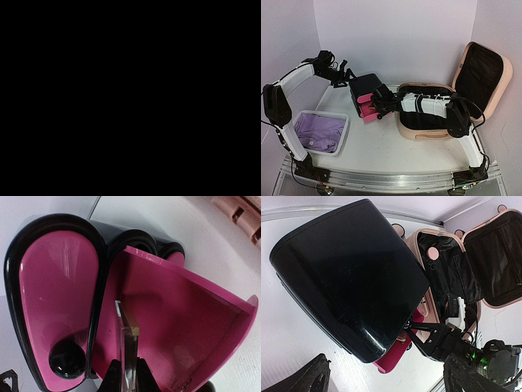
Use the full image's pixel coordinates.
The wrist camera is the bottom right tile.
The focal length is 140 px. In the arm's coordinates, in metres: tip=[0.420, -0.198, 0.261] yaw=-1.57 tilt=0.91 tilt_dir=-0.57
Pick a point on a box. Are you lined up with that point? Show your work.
Box: pixel (343, 269)
Going straight down, the gripper lands at: (349, 350)
Gap right in the image ~ -0.020 m
Gap up in the image ~ 0.092 m
Image right, in the arm's axes = (cos(yaw), sin(yaw)) = (cos(-1.57), sin(-1.57)) = (0.001, -1.000)
Image up, in the arm's axes = (-sin(yaw), cos(yaw)) = (1.000, 0.001)
Move = gap right * image right + gap up * image up = -0.020 * (0.001, -1.000) + 0.092 * (1.000, 0.001) = (0.092, 0.020) m
Goal = tip + move = (0.420, -0.198) + (0.092, 0.020) = (0.512, -0.178) m
Distance to move = sqrt(0.092**2 + 0.020**2) = 0.094 m
Lined up (within 0.02 m)? 0.094 >= 0.02, so no
